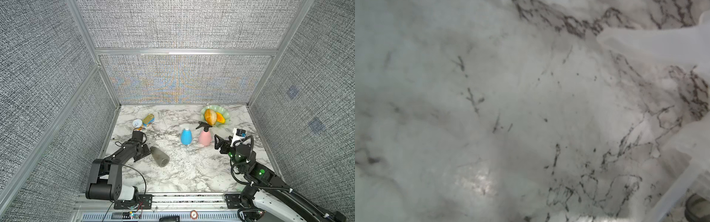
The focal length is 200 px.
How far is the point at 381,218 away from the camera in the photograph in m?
0.10

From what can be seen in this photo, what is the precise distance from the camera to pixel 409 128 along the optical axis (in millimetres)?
89

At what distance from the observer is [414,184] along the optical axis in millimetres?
94

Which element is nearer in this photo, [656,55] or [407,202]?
[656,55]

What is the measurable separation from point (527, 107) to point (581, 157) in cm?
3.2

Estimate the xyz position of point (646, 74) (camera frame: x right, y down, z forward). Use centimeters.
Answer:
(4.8, -1.5, 7.7)

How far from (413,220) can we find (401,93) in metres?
0.05

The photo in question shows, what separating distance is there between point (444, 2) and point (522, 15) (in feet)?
0.08

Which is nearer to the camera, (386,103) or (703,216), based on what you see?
(703,216)

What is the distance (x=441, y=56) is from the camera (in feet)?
0.27

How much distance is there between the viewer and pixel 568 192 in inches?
3.55

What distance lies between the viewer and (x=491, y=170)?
91 mm

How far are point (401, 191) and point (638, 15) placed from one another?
0.379 feet

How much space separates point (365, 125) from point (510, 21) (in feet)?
0.21

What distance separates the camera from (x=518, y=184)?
3.58 inches

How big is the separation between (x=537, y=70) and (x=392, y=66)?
5.0 centimetres

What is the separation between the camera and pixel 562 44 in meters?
0.08

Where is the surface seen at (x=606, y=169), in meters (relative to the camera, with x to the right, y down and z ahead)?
(0.035, 0.026, 0.087)

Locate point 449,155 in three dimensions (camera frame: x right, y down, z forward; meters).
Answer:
(-0.032, 0.017, 0.091)

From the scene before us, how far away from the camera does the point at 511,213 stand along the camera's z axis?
0.308 ft
